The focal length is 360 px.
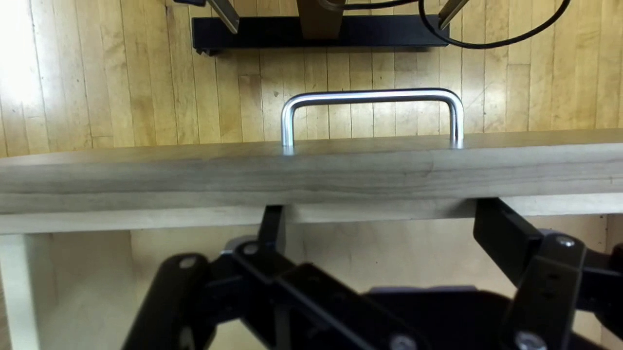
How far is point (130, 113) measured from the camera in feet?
3.07

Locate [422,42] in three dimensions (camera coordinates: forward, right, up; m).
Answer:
(0.841, 0.255, 0.313)

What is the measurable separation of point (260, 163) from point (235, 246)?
3.9 centimetres

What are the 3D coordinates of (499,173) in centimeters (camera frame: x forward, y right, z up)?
(14.2, 7.4, 0.1)

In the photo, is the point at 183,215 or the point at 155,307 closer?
the point at 155,307

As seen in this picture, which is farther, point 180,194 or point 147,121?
point 147,121

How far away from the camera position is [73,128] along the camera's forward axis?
0.94m

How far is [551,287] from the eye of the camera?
0.09 meters

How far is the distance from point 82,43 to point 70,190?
997 millimetres

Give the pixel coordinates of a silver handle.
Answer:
(372,97)

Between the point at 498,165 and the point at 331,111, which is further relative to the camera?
the point at 331,111

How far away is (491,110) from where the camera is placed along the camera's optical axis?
0.91 m

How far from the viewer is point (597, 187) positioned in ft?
0.47

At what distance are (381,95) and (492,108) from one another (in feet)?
2.59

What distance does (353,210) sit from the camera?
14.8 centimetres

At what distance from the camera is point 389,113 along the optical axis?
0.91m

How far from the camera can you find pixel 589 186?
5.62 inches

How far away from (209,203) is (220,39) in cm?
82.4
